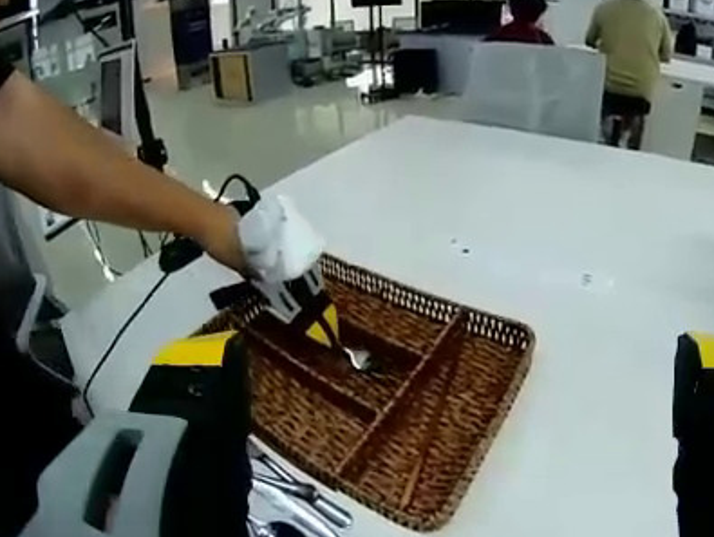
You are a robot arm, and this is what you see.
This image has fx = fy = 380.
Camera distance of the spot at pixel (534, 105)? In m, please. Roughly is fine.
It's roughly 1.0 m from the lens.
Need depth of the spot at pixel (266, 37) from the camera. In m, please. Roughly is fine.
Around 4.6 m.
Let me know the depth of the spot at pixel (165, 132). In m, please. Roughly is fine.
I'd estimate 4.1 m.
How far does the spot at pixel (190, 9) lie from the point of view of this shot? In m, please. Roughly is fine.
The camera is 4.8 m from the spot at pixel (190, 9).
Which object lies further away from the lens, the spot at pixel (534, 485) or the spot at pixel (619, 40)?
That's the spot at pixel (619, 40).
